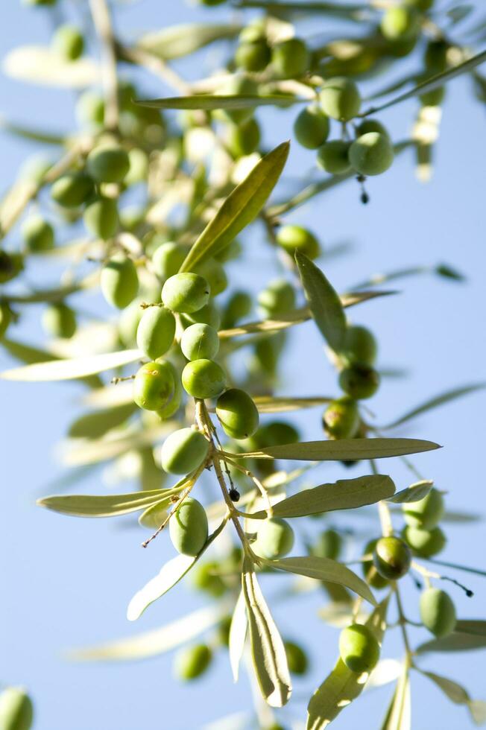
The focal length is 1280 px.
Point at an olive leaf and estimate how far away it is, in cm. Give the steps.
Position in the image: (344, 449)
Opposite edges: (238, 455), (439, 446)
Span in the image = √((439 − 238)² + (455 − 446)²) = 201 px
True span ≈ 6.6 cm
Depth = focal length × true span / span in the image = 1280 × 6.6 / 201 = 42.0 cm
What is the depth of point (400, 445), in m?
0.417
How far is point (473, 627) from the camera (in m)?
0.491
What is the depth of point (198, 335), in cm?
42.9
